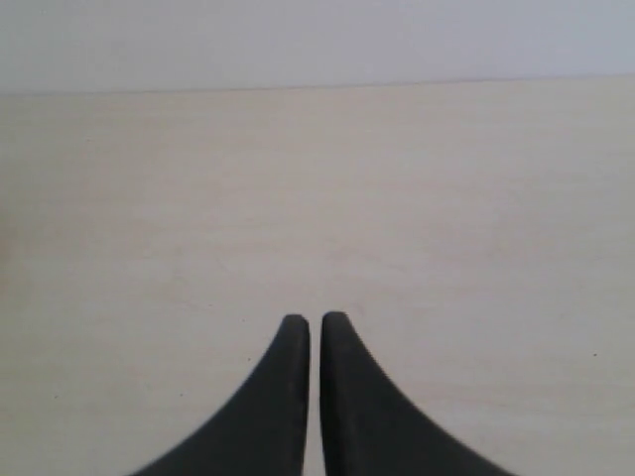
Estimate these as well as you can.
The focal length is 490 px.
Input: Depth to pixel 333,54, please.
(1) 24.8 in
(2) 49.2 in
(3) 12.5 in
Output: 1
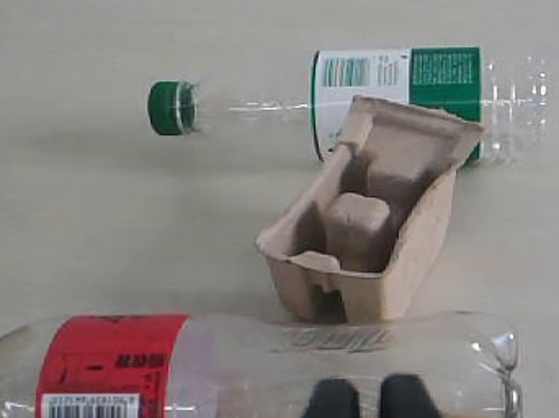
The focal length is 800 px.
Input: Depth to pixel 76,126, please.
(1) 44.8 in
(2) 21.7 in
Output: 2
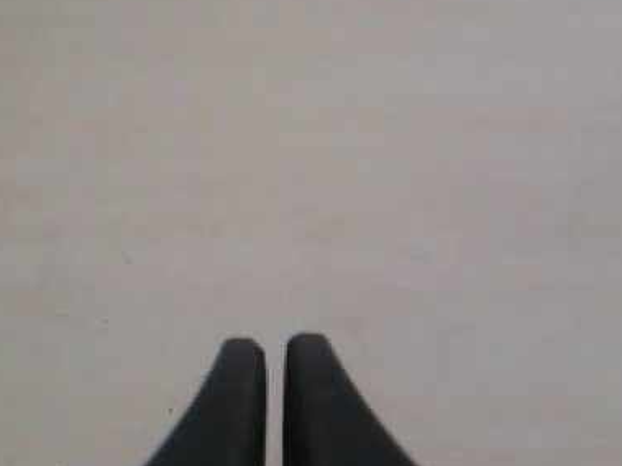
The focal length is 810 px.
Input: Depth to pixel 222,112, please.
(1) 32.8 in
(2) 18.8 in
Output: 2
